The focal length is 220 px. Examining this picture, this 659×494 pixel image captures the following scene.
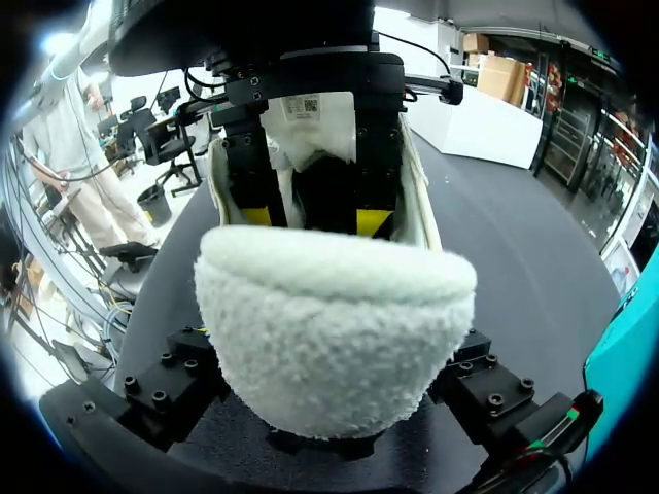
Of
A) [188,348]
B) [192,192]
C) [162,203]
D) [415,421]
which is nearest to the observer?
[188,348]

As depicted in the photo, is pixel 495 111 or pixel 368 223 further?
pixel 495 111

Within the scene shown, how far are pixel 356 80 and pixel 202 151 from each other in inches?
77.09

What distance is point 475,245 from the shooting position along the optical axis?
0.181 meters

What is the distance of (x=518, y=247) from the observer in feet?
0.585

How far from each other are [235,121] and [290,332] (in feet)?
0.369

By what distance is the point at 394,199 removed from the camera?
0.114 meters

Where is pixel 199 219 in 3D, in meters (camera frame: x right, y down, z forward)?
(-0.146, -0.026, 0.209)

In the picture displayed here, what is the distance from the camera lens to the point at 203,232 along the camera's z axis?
7.68 inches

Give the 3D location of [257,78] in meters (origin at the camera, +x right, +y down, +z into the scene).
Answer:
(-0.035, -0.078, 0.078)

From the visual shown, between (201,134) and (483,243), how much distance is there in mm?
2562

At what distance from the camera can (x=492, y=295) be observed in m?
0.140

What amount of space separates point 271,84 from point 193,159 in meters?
1.938

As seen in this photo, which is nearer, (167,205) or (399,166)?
(399,166)

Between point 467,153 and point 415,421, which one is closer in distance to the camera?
point 415,421

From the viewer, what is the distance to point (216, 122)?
10.0 centimetres

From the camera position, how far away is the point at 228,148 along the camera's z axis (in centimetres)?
10.9

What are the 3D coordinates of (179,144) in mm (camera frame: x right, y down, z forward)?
(-1395, -903, 1494)

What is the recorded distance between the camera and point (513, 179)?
12.19 inches

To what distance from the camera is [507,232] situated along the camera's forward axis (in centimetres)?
19.7

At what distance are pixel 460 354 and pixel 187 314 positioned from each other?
0.558ft

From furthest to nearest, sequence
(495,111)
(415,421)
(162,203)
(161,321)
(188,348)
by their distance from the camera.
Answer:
(162,203), (495,111), (161,321), (415,421), (188,348)

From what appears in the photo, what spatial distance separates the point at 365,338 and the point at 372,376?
12 millimetres
